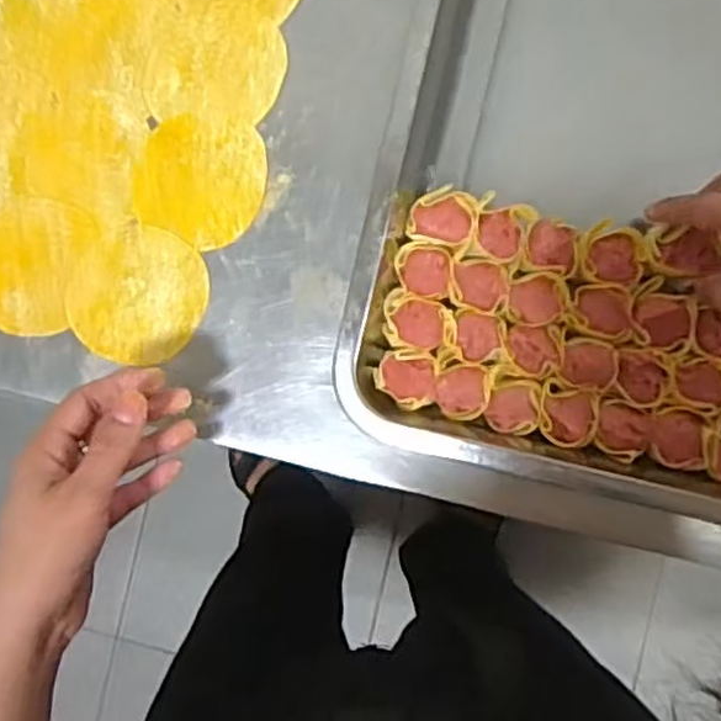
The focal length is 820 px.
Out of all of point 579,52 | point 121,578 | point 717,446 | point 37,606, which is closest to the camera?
point 37,606

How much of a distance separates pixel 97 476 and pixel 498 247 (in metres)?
0.234

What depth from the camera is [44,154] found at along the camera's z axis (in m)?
0.500

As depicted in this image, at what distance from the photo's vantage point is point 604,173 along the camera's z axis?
1.610ft

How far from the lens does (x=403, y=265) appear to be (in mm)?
451

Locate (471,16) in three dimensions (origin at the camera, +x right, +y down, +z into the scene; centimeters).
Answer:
(6.3, -19.5, 46.8)

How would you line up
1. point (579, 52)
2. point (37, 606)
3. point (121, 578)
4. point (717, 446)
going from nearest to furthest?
point (37, 606) → point (717, 446) → point (579, 52) → point (121, 578)

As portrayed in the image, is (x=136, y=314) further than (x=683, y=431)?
Yes

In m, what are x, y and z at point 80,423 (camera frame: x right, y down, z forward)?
(-0.138, 0.031, 0.402)

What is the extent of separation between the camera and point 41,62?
0.501 meters

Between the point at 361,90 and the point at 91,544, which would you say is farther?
the point at 361,90

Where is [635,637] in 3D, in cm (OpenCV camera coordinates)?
(40.7, 41.2, 122.4)

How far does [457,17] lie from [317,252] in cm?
15.3

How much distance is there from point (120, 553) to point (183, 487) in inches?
5.72

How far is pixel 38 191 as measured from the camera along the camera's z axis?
499 mm

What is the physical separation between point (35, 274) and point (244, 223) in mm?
135

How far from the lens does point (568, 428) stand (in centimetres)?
43.3

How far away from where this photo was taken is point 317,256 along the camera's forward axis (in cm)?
48.7

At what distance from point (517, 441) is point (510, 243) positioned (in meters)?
0.107

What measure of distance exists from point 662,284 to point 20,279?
0.376m

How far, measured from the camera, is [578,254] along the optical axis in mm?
442

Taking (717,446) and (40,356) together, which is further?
(40,356)

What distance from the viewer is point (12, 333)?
19.69 inches
